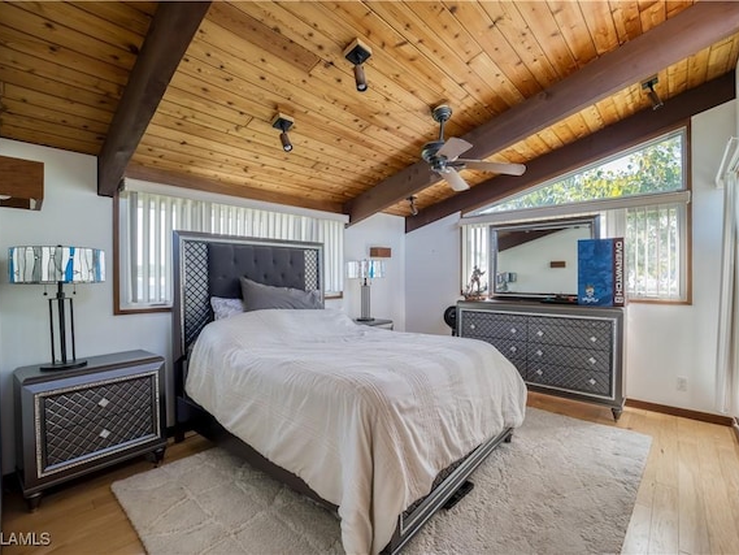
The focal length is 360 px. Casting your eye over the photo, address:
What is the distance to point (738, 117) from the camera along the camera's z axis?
3061 millimetres

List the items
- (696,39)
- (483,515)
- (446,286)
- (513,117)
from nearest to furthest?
1. (483,515)
2. (696,39)
3. (513,117)
4. (446,286)

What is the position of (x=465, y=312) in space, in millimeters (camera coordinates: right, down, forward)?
(1184, 432, 4386)

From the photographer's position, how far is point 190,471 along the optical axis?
2.53 metres

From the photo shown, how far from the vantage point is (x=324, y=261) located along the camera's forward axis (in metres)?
4.37

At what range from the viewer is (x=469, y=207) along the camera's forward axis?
4.92 meters

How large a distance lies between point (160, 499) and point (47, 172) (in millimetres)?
2378

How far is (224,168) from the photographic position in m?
3.43

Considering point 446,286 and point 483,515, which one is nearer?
point 483,515

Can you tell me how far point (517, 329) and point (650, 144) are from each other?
236 centimetres

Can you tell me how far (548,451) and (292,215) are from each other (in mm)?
3408

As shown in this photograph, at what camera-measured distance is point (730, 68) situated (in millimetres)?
3120

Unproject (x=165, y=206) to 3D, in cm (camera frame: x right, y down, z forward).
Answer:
(-181, -63, 323)

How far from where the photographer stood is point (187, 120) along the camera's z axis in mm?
2717

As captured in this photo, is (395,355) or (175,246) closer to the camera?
(395,355)

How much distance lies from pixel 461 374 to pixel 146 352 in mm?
2400

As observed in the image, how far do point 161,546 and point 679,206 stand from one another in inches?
190

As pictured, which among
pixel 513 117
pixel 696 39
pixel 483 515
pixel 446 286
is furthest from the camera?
pixel 446 286

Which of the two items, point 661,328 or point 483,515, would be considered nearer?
point 483,515

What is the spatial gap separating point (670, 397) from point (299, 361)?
12.1 ft

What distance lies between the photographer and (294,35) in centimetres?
223

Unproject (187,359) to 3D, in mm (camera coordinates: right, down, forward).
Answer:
(-1533, 692, 3066)

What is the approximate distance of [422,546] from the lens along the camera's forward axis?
70.4 inches
